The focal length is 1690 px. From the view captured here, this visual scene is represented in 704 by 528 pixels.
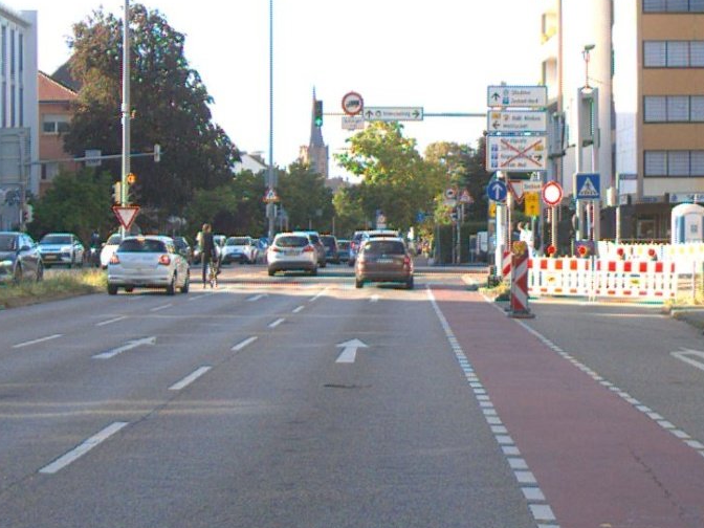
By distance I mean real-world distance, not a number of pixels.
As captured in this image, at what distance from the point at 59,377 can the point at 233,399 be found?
301 centimetres

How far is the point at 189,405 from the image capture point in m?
15.4

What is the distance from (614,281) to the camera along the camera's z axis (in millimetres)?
43188

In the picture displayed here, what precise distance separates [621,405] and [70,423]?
5159 mm

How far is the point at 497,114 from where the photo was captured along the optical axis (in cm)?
5434

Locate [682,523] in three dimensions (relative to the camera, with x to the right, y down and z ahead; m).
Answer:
(1.80, 1.34, 9.23)

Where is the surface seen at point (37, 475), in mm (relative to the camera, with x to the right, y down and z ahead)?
(-2017, 1284, 10895)

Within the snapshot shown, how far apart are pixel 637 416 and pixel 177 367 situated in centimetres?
673

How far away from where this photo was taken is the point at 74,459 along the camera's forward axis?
11678mm

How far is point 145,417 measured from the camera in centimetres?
1438

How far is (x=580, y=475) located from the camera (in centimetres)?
1103

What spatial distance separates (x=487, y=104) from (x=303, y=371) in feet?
118

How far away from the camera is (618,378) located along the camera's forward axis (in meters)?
19.1

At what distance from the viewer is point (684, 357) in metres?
22.8

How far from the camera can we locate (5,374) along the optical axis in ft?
61.3

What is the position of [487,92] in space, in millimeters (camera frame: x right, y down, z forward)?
(4334, -5212, 53904)
